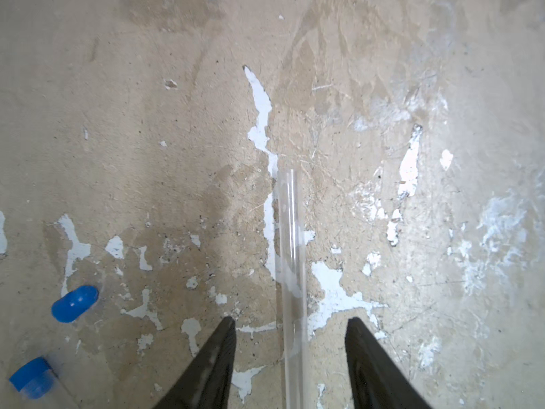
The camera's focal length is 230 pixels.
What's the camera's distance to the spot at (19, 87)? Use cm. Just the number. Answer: 18.6
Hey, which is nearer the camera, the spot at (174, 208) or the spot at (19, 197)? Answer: spot at (174, 208)
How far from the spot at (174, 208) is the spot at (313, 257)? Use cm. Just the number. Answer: 9.7
